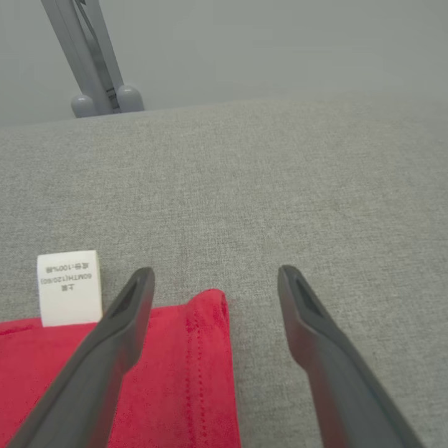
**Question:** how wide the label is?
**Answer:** 0.026 meters

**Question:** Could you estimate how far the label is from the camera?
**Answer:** 0.131 meters

